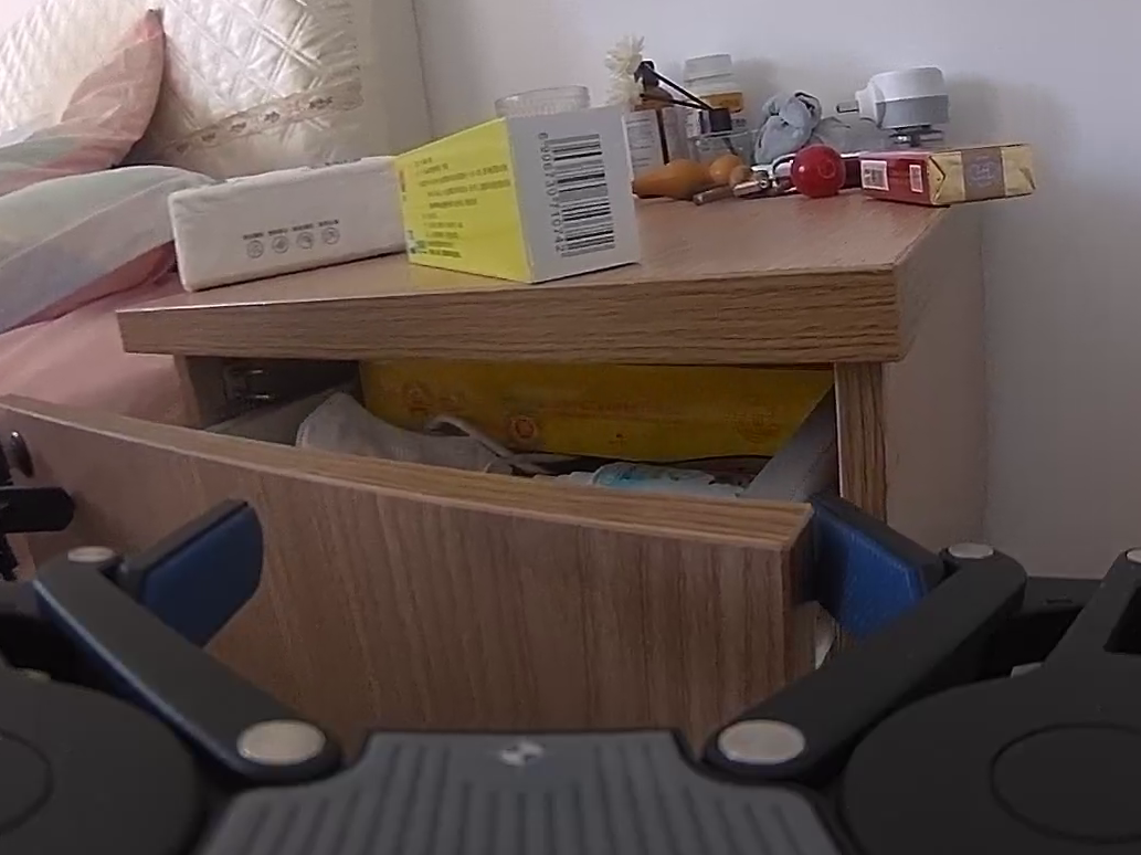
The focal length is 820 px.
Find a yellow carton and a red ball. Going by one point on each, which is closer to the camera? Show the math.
Yellow carton: at (525, 197), depth ~ 24.3 cm
Red ball: at (814, 172), depth ~ 41.2 cm
Compare the depths: 24.3 < 41.2
Closer to the camera: yellow carton
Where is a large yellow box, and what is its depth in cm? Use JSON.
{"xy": [617, 411], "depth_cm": 34.1}
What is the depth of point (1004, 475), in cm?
58.2
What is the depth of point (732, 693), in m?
0.115
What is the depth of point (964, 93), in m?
0.541
